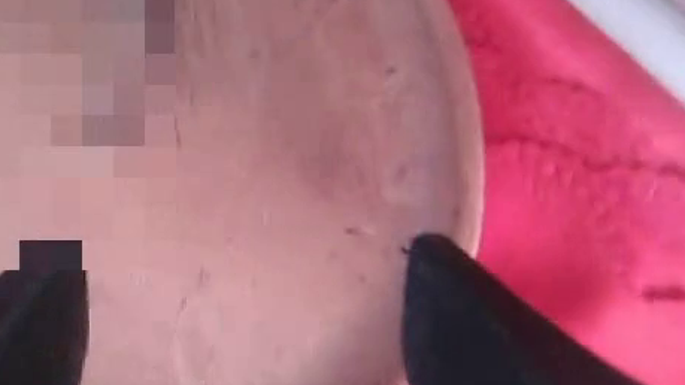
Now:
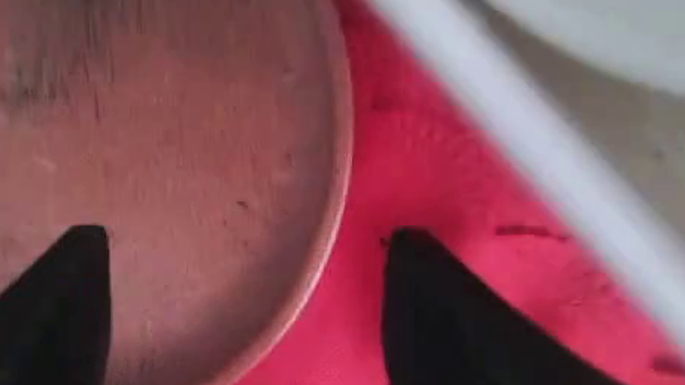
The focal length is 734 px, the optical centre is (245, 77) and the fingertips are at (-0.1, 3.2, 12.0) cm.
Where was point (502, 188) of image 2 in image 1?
[653, 240]
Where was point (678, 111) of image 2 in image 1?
out of view
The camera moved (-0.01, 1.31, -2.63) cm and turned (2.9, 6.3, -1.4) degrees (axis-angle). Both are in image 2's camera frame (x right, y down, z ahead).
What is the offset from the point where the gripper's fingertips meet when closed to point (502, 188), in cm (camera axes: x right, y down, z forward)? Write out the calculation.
In image 1: (653, 240)
Lens distortion: small
With the camera's turn undone = (653, 240) rotated by (-2.9, -6.3, 1.4) degrees = (553, 278)
Shift in y = 278 - 188 = 90 px
Pixels from centre = 278 - 77 = 201 px
Depth = (focal length × move down - pixels from centre × move ahead) / shift = (734 × 1.31 - 201 × (-2.63)) / 90 = (961.54 - (-528.63)) / 90 = 1490.17 / 90 = 16.6 cm
Right of the camera = (x - centre x) × depth / focal length = (502 - 245) × 16.6 / 734 = 5.8 cm
Down from the camera = (y - centre y) × depth / focal length = (188 - 77) × 16.6 / 734 = 2.5 cm
From the fingertips = (right, down, depth) - fingertips = (5.8, 2.5, 16.6) - (-0.1, 3.2, 12.0) = (5.9, -0.7, 4.6) cm
Between the fingers? no
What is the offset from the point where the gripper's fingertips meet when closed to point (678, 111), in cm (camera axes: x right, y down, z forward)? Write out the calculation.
In image 1: out of view, so can't triangulate
Depth ≈ 14.6 cm
Right of the camera = (x - centre x) × depth / focal length = (678 - 245) × 14.6 / 734 = 8.6 cm
Down from the camera = (y - centre y) × depth / focal length = (111 - 77) × 14.6 / 734 = 0.7 cm
From the fingertips = (right, down, depth) - fingertips = (8.6, 0.7, 14.6) - (-0.1, 3.2, 12.0) = (8.7, -2.5, 2.6) cm
Between the fingers? no
